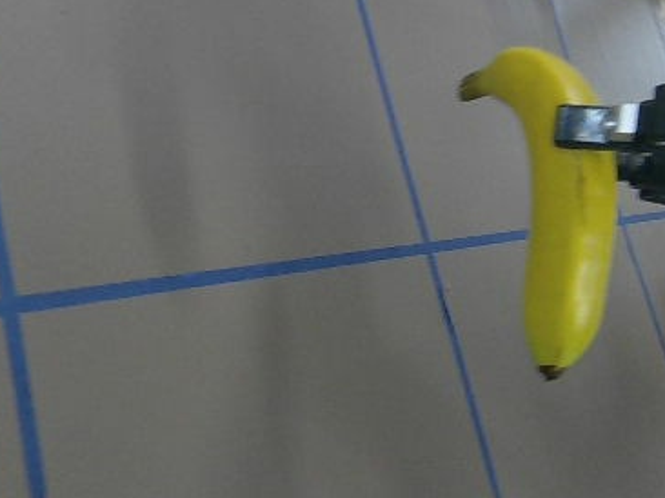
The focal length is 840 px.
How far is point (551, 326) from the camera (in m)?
0.494
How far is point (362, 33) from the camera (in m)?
0.734
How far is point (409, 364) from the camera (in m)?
0.639
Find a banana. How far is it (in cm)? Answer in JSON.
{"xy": [573, 180], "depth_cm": 50.2}
